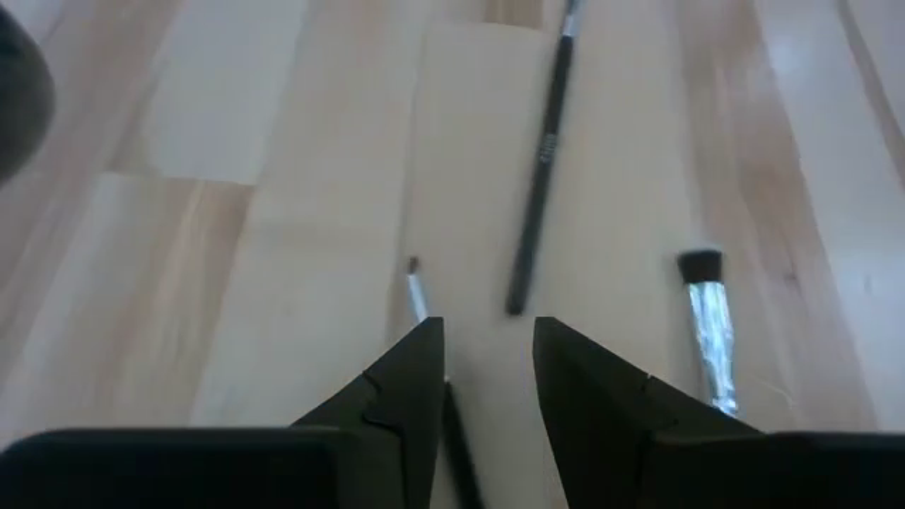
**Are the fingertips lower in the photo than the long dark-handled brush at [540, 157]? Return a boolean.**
True.

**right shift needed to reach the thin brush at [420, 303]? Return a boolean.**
False

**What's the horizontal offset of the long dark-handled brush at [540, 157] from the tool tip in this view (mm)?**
Estimate: 17mm right.

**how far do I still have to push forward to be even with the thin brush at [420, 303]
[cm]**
Estimated 1.6cm.

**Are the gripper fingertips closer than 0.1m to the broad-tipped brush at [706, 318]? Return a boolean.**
True

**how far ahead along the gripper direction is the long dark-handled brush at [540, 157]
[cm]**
The long dark-handled brush at [540, 157]: 5.3cm.

